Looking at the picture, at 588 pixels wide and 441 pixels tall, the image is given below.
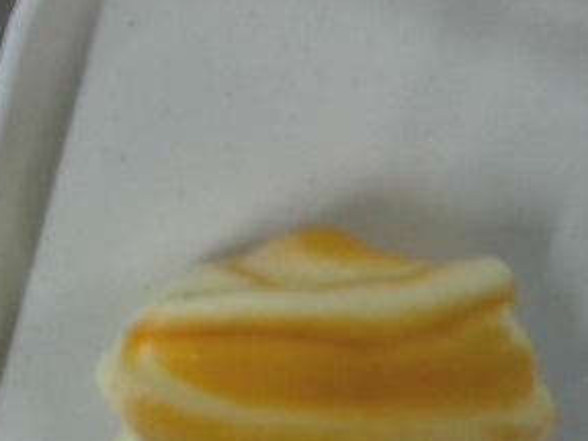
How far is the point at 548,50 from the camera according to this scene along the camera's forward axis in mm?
138

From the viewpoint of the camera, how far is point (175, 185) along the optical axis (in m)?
0.142

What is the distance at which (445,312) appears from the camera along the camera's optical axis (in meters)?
0.129

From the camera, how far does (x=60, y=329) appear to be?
148 millimetres

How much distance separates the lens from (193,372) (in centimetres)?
12.6

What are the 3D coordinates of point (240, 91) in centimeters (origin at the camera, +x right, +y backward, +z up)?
(-0.8, -13.8, 1.9)

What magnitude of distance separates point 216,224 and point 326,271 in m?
0.020

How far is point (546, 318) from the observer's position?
15.4 centimetres

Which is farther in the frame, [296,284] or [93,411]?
[93,411]

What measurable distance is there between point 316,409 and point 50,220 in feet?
0.166

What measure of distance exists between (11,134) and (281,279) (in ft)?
0.142

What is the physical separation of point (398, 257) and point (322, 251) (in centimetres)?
1.5

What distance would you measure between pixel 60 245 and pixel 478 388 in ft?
0.212

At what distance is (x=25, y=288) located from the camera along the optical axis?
0.145 metres

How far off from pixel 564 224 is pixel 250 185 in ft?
0.160

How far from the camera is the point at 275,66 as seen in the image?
0.449 feet

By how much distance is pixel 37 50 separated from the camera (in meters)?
0.129

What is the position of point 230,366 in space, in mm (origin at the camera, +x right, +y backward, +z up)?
(-8, -125, -19)

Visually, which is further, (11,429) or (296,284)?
(11,429)

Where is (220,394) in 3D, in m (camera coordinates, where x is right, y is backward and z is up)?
(-0.010, -0.123, -0.023)
